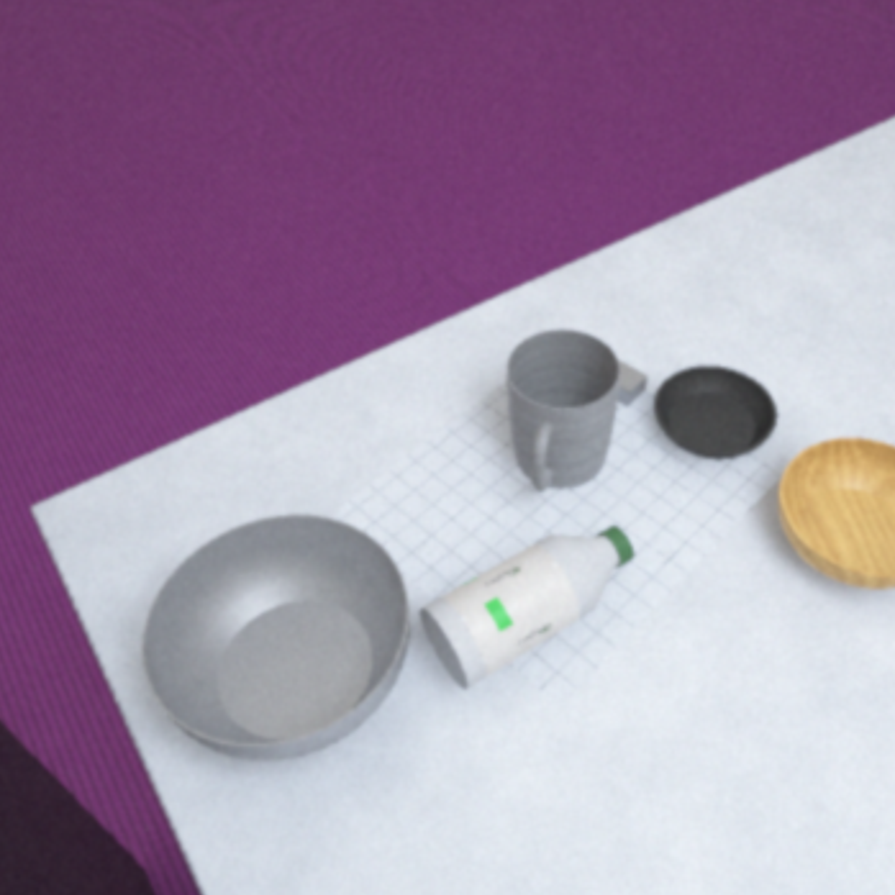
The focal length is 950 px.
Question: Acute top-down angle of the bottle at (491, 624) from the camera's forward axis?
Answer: 63 deg

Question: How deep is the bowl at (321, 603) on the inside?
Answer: 6.5 cm

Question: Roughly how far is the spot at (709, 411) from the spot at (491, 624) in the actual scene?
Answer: 31.5 cm

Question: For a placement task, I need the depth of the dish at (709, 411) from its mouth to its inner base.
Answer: 1.9 cm

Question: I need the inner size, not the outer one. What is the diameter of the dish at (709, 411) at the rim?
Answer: 9.8 cm

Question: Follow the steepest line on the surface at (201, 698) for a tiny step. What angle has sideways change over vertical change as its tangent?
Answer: 45 deg

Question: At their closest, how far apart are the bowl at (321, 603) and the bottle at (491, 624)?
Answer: 0.8 cm

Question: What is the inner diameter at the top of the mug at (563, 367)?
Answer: 8.7 cm

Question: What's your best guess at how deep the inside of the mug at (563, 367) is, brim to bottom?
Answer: 9.7 cm

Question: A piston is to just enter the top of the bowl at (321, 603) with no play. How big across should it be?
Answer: 17.3 cm

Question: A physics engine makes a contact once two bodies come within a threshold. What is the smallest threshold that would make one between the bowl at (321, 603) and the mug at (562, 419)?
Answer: 12.9 cm

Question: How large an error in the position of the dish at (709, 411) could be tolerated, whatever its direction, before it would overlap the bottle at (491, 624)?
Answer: 11.5 cm

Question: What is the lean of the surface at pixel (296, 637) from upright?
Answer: 90 deg

